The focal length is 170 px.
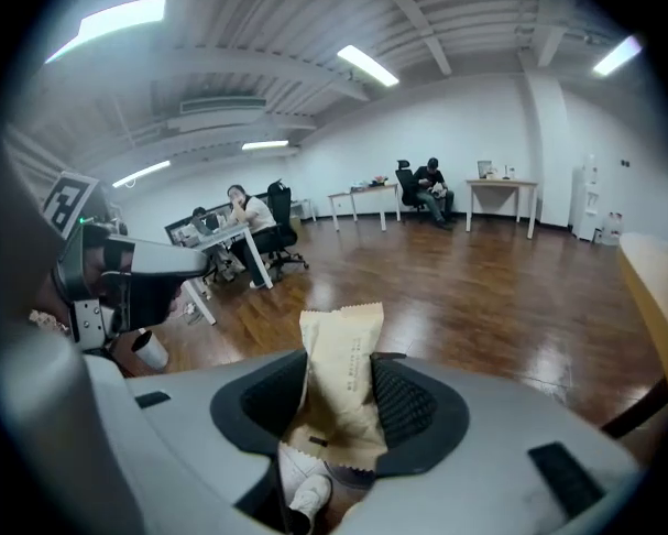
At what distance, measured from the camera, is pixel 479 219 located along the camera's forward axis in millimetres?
2242

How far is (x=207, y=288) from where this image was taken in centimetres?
221.3

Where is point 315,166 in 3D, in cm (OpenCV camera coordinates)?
(-54.4, -285.0, 432.3)

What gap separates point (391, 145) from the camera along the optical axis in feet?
9.16

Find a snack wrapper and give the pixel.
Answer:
[342,361]

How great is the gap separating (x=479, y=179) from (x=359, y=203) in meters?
2.77

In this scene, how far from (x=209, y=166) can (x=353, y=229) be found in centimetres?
396.0

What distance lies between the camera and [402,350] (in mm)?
776

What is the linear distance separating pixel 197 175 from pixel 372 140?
168.96 inches

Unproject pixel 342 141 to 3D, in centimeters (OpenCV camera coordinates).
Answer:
(18.4, -297.0, 340.3)

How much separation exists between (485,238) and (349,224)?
102.22 inches

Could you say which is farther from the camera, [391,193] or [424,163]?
[391,193]

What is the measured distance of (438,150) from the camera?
7.501ft

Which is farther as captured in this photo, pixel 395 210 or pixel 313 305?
pixel 395 210

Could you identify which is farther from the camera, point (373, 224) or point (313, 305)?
point (373, 224)

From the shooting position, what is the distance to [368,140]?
3.02 m

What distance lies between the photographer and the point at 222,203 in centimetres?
394.7

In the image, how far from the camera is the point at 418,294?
3.674ft
